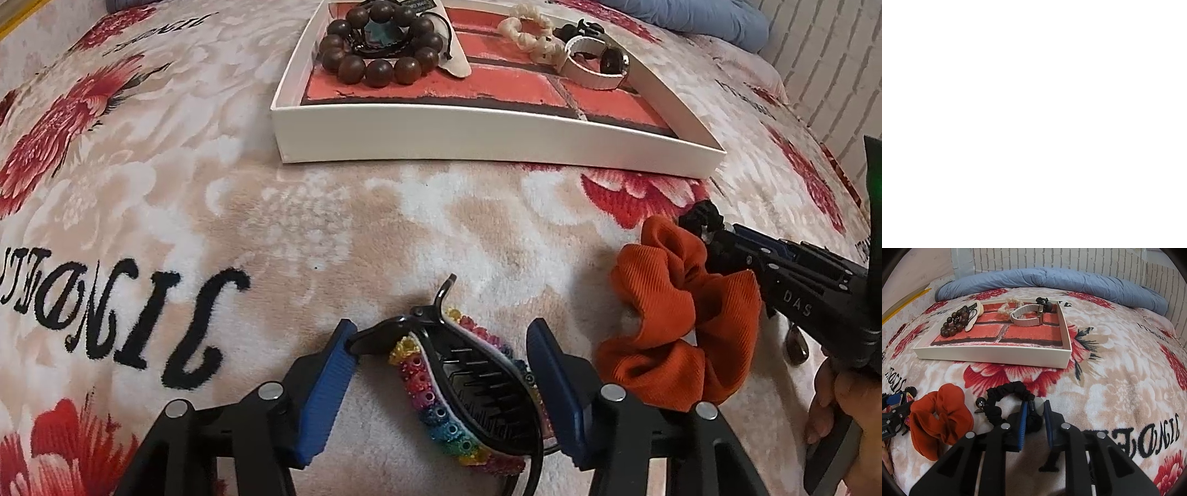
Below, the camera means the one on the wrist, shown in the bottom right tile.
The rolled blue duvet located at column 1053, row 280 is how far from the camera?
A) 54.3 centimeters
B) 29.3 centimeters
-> A)
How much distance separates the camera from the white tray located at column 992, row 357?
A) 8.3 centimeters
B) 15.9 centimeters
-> B)
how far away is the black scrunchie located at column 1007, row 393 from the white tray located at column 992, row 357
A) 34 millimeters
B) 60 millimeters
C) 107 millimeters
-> B)
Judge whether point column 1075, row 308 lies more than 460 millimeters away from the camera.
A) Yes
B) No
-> B)
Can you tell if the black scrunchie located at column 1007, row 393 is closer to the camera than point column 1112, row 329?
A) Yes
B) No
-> A)
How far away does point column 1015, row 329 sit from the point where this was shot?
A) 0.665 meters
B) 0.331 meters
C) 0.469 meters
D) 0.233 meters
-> D)
